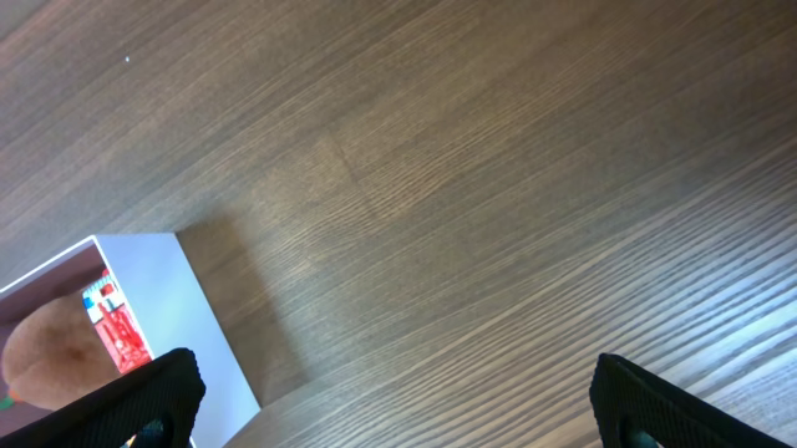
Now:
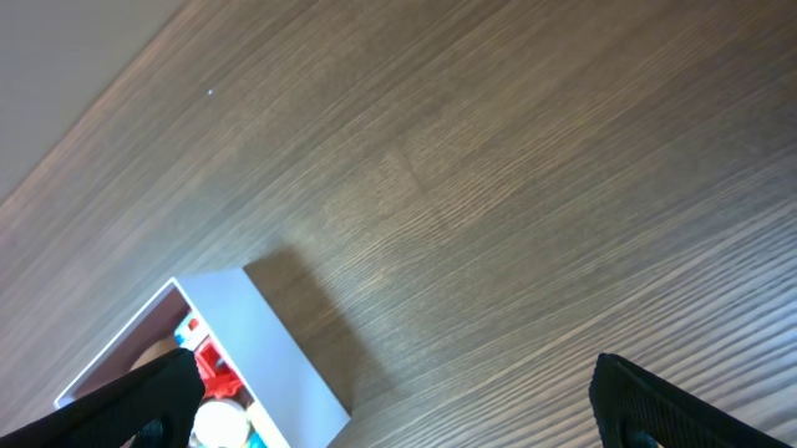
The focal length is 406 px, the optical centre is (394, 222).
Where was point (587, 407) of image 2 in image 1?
[501, 392]
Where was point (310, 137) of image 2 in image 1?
[239, 117]
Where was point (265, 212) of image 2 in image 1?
[187, 193]
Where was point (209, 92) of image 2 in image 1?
[126, 60]
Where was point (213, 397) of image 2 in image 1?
hidden
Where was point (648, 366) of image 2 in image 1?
[556, 353]
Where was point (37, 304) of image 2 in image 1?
out of view
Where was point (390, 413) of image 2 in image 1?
[312, 403]
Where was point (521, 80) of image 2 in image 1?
[454, 76]
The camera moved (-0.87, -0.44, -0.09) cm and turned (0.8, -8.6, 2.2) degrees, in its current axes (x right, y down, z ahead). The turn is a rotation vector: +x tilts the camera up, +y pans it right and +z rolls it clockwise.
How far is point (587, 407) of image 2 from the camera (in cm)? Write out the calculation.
In image 1: (501, 392)
Lens distortion: small
Corrected for the turn = (501, 392) rotated by (-0.8, 8.6, -2.2) degrees = (577, 403)
Parallax in x = 577 - 587 = -10 px
Pixels from centre = 577 - 394 = 183 px
Depth = (focal length * move right - pixels from centre * move ahead) / parallax = (406 * (-0.87) - 183 * (-0.09)) / (-10) = (-353.22 - (-16.47)) / (-10) = -336.75 / (-10) = 33.7 cm
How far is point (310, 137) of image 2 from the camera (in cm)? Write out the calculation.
In image 1: (239, 117)
Lens distortion: small
Corrected for the turn = (239, 117) rotated by (-0.8, 8.6, -2.2) degrees = (302, 132)
Parallax in x = 302 - 310 = -8 px, too small to triangulate
Depth ≈ 40.2 cm
